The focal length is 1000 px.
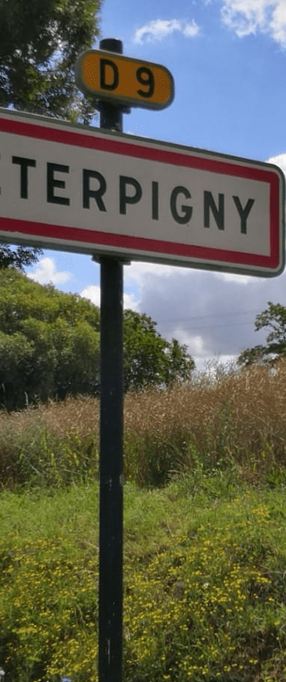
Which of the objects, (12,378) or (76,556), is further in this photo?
(12,378)

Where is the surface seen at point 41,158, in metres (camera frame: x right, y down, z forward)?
(-0.27, -0.48, 2.63)

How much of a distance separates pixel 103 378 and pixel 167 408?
7540 mm

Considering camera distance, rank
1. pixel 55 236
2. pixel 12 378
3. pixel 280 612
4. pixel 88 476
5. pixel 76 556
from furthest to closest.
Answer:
pixel 12 378 > pixel 88 476 > pixel 76 556 > pixel 280 612 > pixel 55 236

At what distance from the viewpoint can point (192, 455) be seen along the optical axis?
30.2ft

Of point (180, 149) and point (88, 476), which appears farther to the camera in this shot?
point (88, 476)

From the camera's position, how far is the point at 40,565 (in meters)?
7.38

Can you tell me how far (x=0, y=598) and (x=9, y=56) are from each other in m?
8.81

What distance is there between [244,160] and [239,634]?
340 centimetres

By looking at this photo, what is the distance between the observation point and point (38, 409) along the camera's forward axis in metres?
14.0

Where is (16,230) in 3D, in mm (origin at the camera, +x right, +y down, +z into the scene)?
(-325, -283, 2552)

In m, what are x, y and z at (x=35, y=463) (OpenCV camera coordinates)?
(-1.29, 1.48, 11.90)

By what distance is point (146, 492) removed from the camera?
29.3ft

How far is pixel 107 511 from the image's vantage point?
269 centimetres

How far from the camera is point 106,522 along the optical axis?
2691mm

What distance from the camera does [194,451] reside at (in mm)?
9128

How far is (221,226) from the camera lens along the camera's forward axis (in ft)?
9.54

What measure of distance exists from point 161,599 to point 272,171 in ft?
12.1

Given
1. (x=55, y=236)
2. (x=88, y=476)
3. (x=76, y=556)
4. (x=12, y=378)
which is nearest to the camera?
(x=55, y=236)

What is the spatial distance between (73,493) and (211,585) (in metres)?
3.99

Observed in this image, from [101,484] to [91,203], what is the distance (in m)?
0.76

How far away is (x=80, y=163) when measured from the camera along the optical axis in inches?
106

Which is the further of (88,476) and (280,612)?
(88,476)
